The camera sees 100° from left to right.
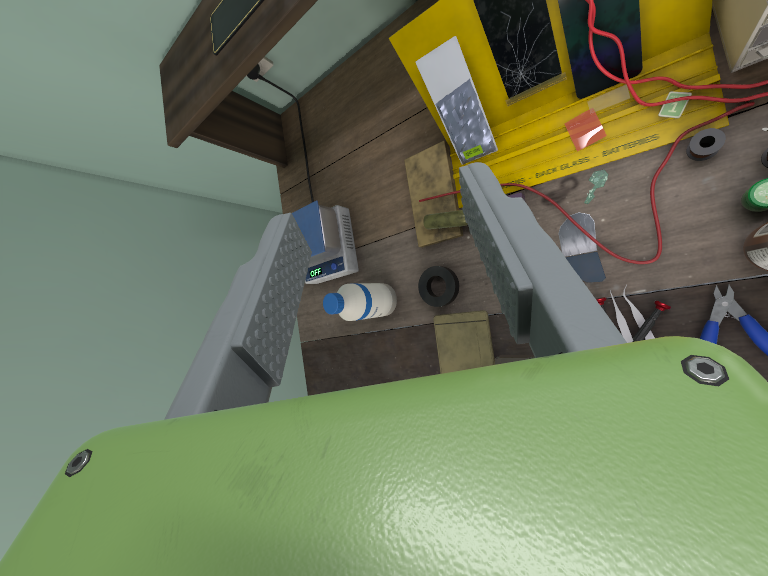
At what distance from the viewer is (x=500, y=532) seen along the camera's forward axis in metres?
0.03

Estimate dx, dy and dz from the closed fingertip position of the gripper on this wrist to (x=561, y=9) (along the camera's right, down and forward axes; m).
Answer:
(0.209, -0.288, 0.232)

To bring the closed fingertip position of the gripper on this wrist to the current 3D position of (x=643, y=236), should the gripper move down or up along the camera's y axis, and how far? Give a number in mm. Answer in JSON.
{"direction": "up", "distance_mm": 30}

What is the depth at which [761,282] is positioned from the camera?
1.159 ft

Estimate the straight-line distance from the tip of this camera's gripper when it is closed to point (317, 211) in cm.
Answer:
51.6

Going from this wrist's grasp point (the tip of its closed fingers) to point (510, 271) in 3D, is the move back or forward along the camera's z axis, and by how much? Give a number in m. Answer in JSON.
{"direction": "back", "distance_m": 0.064}

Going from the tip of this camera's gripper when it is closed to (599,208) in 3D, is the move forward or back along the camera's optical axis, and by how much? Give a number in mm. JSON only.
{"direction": "forward", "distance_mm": 297}

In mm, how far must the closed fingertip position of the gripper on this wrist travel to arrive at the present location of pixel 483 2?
407

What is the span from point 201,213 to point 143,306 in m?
0.42

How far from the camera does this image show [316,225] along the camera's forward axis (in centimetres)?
63.1

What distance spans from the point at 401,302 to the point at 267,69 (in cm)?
60.0

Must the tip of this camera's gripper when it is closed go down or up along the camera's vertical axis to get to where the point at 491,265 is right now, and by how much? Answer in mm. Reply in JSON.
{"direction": "down", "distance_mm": 29}

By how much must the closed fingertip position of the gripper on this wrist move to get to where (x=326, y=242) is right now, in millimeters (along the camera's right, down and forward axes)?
(-110, -53, 489)

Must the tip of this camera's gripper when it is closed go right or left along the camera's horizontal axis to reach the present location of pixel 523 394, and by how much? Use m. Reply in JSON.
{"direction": "right", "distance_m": 0.021}

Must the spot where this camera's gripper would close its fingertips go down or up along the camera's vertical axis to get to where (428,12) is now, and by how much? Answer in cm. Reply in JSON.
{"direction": "up", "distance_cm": 31.0}

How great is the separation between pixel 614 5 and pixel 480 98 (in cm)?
17.0

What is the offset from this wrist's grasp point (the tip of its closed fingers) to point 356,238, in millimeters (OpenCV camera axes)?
(-57, -71, 554)

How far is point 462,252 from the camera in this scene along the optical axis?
1.821 ft

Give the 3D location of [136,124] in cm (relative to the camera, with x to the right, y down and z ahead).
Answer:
(-64.0, -42.3, 83.0)

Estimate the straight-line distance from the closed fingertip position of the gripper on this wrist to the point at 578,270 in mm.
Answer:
416
